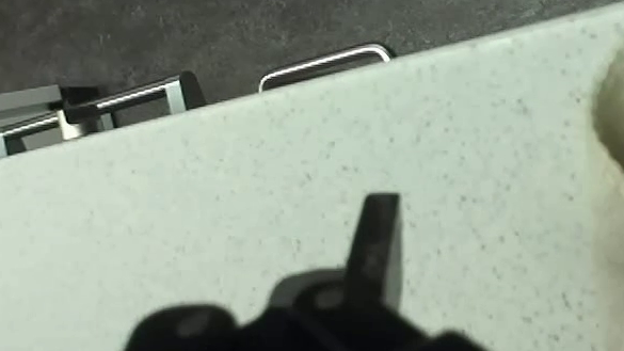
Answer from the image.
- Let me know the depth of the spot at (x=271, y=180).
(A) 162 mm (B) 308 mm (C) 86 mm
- B
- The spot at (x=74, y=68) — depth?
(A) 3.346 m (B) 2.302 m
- B
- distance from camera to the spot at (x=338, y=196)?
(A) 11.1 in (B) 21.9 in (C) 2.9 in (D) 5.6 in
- A
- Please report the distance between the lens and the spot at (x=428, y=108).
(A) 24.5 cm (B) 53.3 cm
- A
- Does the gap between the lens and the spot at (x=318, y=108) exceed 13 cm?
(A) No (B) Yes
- B
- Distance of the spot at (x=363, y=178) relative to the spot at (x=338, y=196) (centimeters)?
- 1.5 cm
